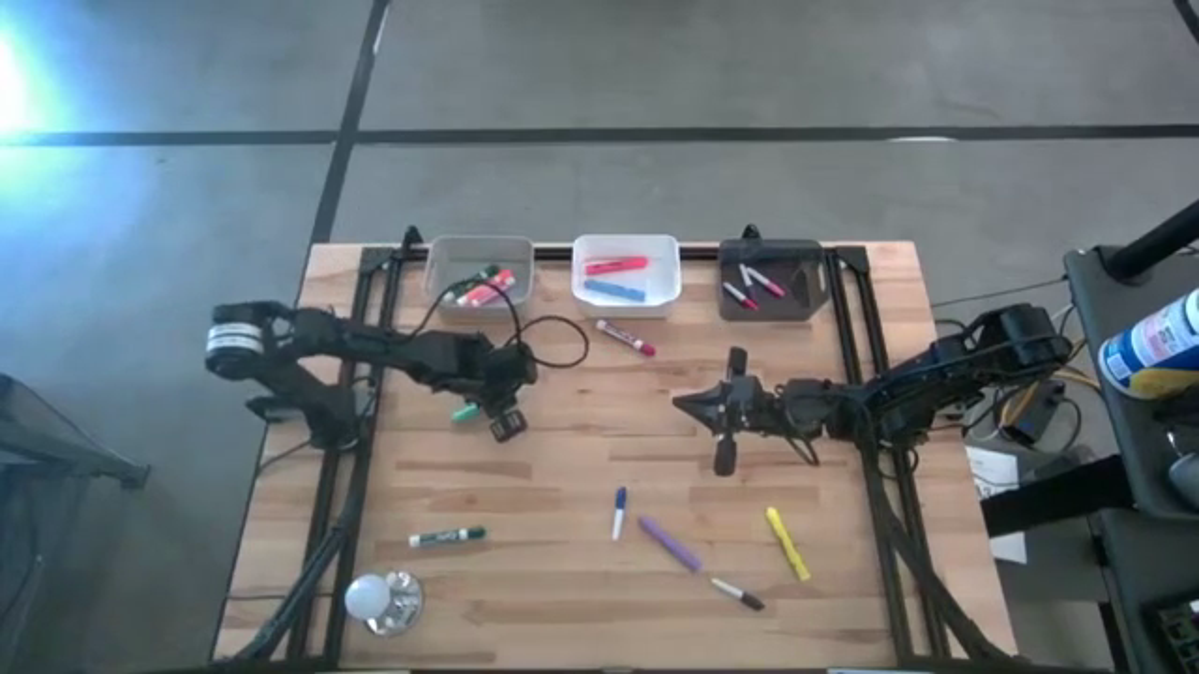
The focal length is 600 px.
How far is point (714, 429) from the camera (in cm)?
87.7
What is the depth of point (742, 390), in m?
0.820
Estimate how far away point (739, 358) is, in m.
0.898
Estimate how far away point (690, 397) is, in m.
0.899
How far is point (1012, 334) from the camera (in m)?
0.688
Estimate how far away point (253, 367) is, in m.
0.678
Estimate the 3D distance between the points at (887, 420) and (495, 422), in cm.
60.7
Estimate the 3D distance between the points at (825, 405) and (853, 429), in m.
0.091
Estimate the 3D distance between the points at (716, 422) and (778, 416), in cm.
8.7
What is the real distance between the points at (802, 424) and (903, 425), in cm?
19.2
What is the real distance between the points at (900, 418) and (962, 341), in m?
0.202
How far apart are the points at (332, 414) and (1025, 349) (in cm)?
91.1
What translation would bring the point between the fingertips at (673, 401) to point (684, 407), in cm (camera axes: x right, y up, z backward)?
1.5, -0.7, 1.4
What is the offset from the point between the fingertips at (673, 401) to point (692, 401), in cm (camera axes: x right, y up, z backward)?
2.8, 0.1, 0.6
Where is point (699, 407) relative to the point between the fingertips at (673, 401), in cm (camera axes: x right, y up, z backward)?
3.6, -0.6, 2.3
